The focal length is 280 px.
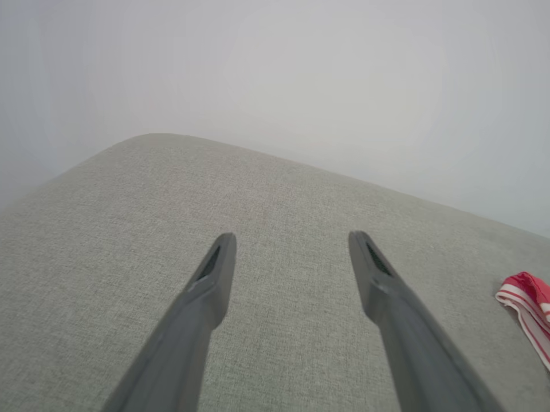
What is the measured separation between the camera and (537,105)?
1.653ft

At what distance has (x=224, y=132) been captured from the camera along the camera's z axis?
660mm

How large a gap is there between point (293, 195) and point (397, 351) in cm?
30.2

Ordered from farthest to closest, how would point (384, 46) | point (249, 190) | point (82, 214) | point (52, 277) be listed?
point (384, 46), point (249, 190), point (82, 214), point (52, 277)

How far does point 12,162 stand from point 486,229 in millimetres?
1083

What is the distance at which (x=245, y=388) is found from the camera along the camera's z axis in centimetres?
18.1

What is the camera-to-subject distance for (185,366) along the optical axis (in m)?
0.064

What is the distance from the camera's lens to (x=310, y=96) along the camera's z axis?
581 millimetres

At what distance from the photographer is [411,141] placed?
1.941 feet

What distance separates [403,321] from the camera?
0.068 m

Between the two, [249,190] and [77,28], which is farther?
[77,28]

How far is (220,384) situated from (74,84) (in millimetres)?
752

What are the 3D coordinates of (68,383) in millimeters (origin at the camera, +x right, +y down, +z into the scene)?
(-118, 102, 167)

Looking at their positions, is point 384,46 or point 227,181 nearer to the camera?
point 227,181

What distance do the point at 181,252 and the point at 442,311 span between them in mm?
239

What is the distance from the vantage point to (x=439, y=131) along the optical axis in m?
0.570

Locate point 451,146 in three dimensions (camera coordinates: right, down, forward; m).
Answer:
(0.378, -0.130, 0.581)

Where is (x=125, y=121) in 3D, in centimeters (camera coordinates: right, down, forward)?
(-35.7, -20.3, 69.1)

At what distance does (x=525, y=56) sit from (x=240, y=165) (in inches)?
21.61

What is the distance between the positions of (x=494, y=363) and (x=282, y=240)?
20.7 centimetres

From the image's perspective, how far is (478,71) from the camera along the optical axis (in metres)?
0.493

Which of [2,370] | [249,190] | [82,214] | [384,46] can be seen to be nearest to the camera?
[2,370]

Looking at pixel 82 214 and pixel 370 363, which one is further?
pixel 82 214
